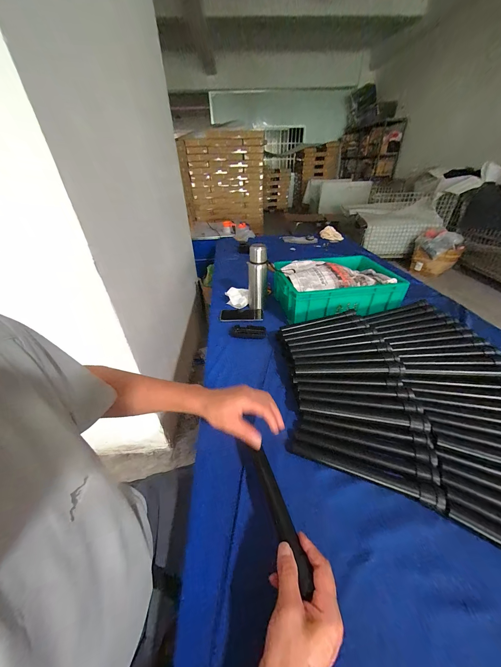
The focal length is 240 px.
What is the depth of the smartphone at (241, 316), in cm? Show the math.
Edges: (220, 315), (263, 315)
Real size across the view ≈ 16.3 cm
Apparent size = 263 - 220 = 43 px
Distance from the camera = focal length * real size / apparent size = 240 * 16.3 / 43 = 91.0 cm
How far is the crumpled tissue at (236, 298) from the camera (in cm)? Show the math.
Edges: (225, 295), (248, 295)
Real size across the view ≈ 9.8 cm
Apparent size = 248 - 225 = 23 px
Distance from the camera = focal length * real size / apparent size = 240 * 9.8 / 23 = 102.3 cm
